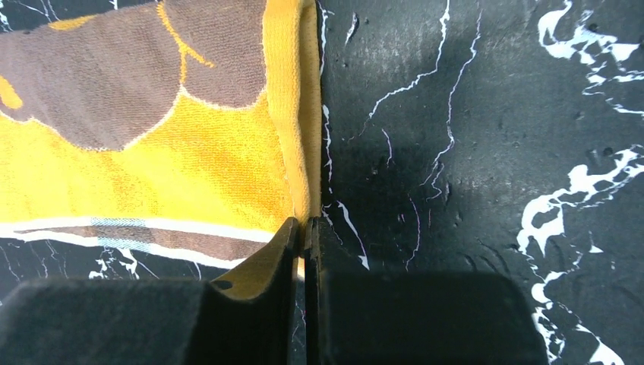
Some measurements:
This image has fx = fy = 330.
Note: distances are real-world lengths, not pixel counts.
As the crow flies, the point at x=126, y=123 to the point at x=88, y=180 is 5 cm.
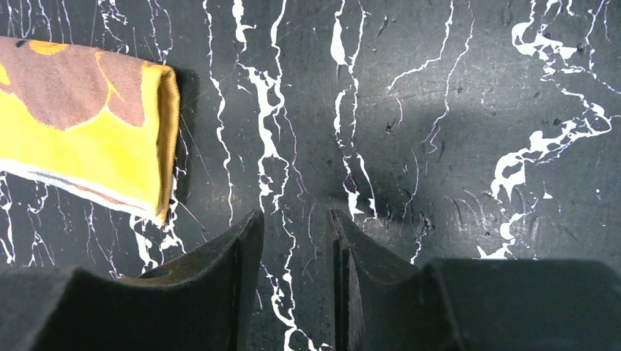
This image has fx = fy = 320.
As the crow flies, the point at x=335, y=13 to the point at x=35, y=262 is 40 cm.
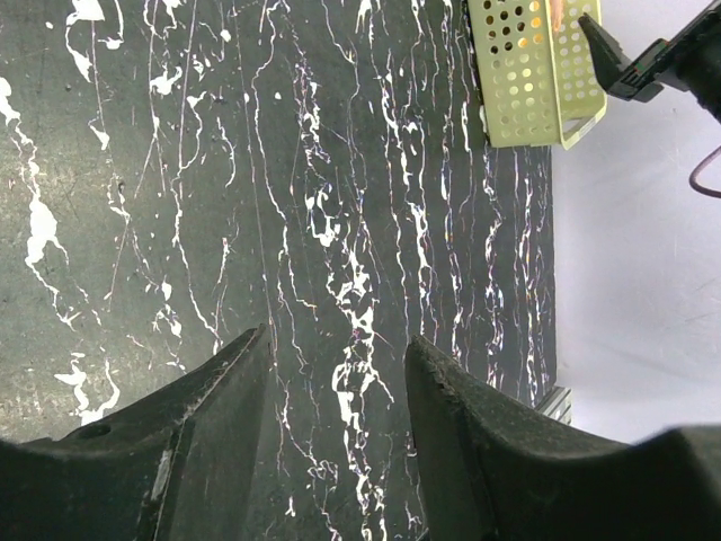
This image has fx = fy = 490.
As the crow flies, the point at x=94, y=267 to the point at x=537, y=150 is 63 cm.
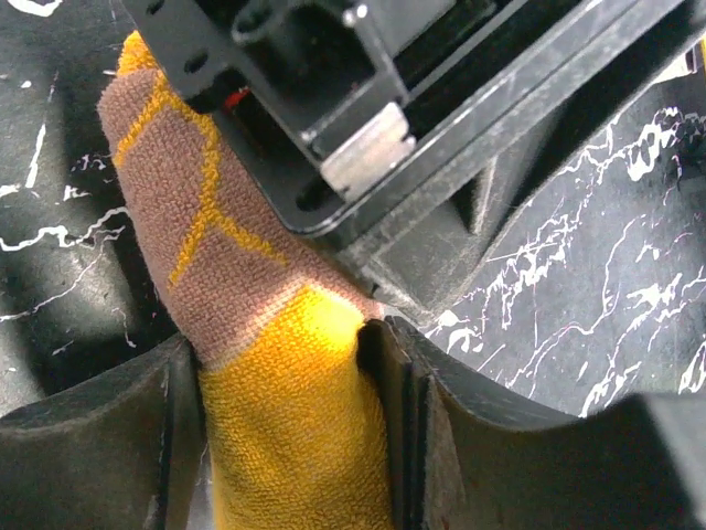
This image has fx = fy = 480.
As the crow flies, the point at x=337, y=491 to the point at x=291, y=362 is 4 cm.
